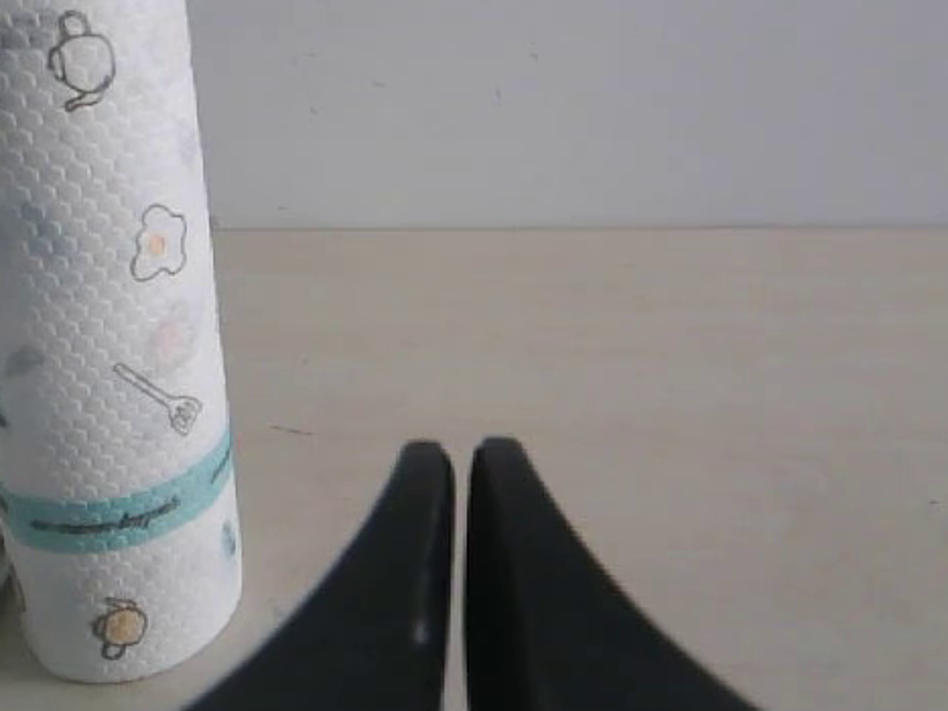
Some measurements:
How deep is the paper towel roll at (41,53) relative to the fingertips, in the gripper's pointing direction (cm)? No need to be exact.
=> 17 cm in the pointing direction.
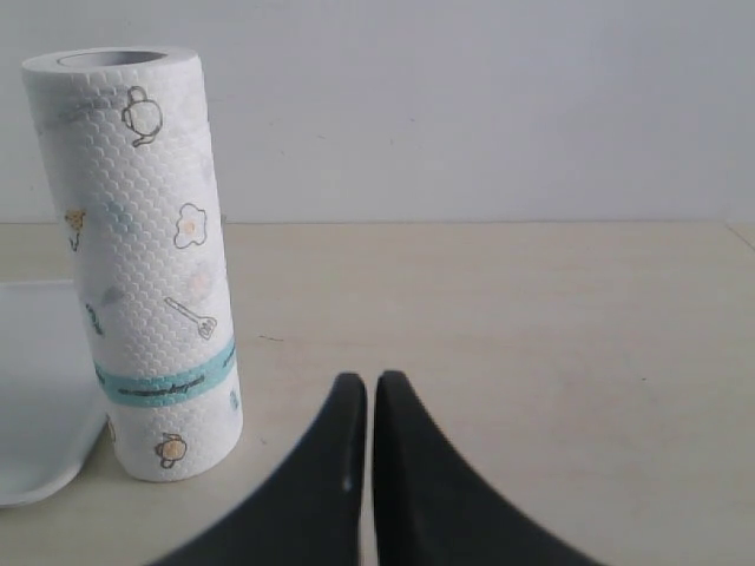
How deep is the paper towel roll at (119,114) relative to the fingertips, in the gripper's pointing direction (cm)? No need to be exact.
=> 17 cm in the pointing direction.
